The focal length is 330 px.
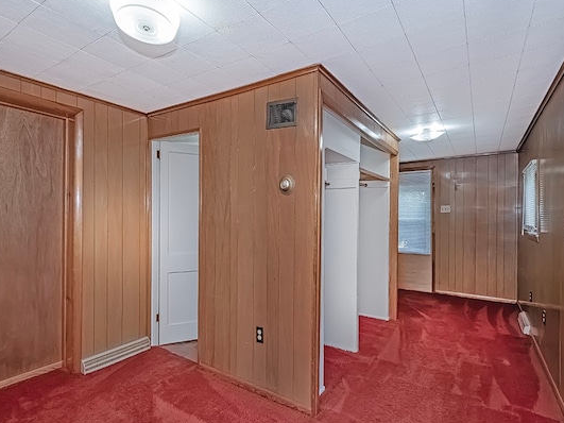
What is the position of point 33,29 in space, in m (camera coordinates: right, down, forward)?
(-1.35, -0.99, 1.83)

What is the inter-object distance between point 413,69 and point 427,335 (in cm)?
288

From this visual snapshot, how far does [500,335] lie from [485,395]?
1551 mm

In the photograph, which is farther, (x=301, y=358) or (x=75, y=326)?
(x=75, y=326)

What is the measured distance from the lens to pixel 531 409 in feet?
7.27

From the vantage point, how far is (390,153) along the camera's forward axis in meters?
4.13

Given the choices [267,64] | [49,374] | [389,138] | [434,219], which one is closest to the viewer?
[267,64]

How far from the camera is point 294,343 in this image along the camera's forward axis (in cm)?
228

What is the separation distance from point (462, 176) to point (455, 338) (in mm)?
2950

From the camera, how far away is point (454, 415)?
7.13 ft

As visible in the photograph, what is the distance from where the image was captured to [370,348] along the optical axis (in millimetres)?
3316

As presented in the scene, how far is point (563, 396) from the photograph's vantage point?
2.15 m

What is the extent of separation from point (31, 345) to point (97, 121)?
6.32ft

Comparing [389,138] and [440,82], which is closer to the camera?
[440,82]

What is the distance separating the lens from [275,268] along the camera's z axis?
2.39 metres

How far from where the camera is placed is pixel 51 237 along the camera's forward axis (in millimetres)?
2801

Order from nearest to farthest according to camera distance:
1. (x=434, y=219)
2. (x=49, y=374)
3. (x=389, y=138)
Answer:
(x=49, y=374) → (x=389, y=138) → (x=434, y=219)

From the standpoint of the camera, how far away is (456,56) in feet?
6.64

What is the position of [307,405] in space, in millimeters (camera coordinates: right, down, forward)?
(175, 1310, 2202)

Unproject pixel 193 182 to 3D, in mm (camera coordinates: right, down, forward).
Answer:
(-955, -317, 3600)

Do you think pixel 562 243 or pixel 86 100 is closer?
pixel 562 243

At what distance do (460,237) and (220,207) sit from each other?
446 cm

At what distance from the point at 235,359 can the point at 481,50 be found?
2744mm
